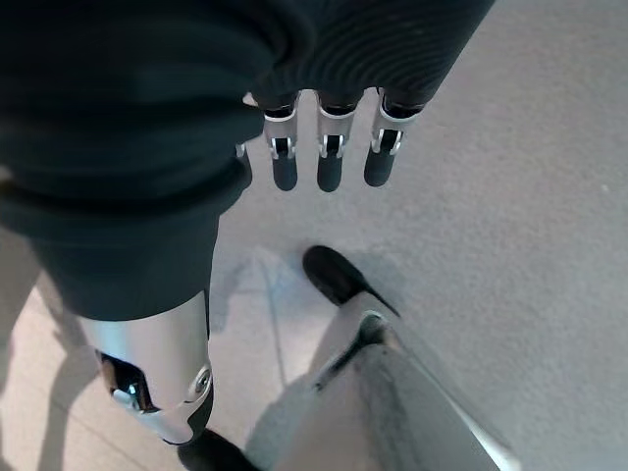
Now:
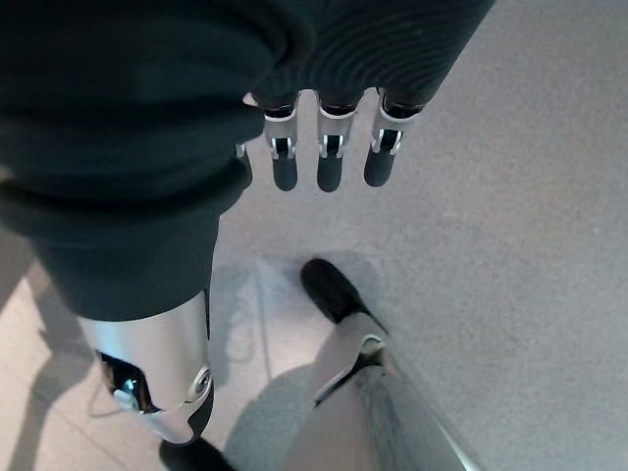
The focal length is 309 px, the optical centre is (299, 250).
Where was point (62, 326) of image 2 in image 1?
[75, 333]
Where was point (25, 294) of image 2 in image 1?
[36, 304]
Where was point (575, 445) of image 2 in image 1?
[607, 416]
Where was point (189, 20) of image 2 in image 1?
on the gripper
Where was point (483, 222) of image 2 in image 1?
[485, 191]
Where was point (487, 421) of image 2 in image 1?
[510, 397]
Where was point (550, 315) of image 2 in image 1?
[566, 281]
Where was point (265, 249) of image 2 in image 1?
[267, 240]
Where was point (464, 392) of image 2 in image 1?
[483, 368]
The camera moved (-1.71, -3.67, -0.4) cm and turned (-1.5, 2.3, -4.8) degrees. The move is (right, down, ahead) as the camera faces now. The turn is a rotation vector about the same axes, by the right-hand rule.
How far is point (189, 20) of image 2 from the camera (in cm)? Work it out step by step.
Same point in image 1: it moves with the camera, so can't triangulate
Depth ≈ 4.7 cm
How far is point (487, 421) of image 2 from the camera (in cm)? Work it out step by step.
Same point in image 1: (510, 397)
Lens distortion: small
Without the rotation = (510, 397) rotated by (1.5, -2.3, 4.8) degrees = (478, 400)
Shift in y = 400 - 421 = -21 px
Pixels from centre = 400 - 250 = 150 px
Depth = (focal length * move down - pixels from centre * move ahead) / shift = (309 * (-3.67) - 150 * (-0.4)) / (-21) = (-1134.03 - (-60)) / (-21) = -1074.03 / (-21) = 51.1 cm
